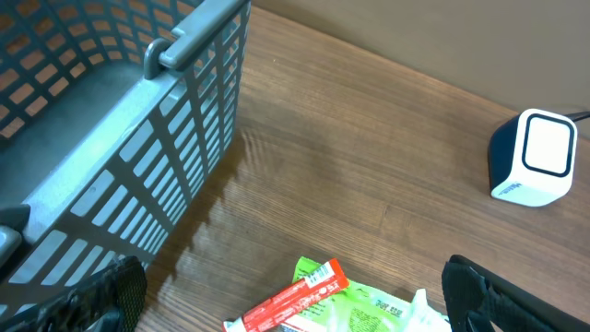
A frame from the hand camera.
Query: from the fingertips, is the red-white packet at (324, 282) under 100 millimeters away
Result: nope
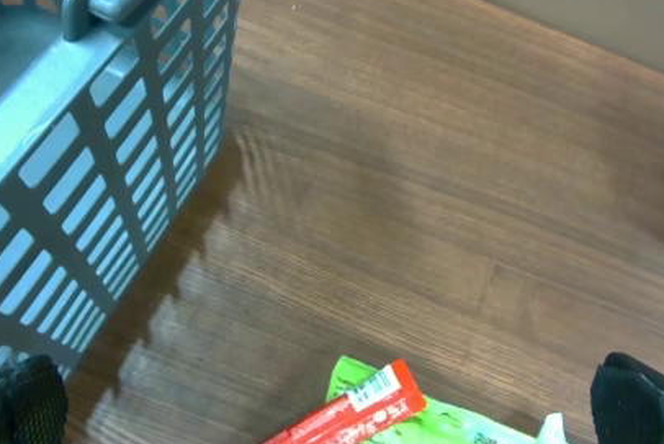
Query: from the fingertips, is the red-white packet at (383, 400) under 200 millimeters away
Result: nope
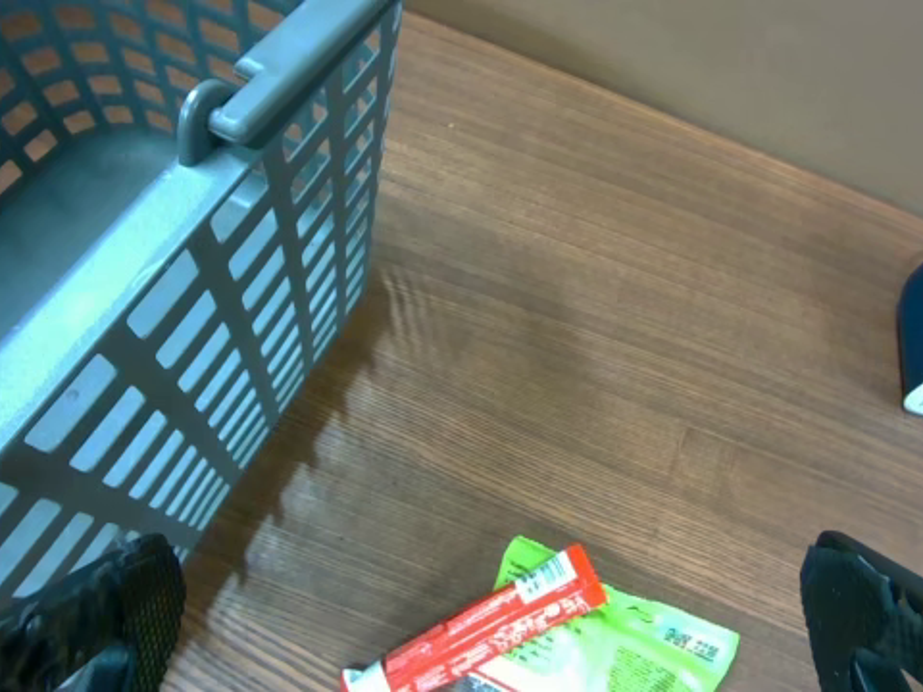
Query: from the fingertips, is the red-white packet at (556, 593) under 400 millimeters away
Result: yep
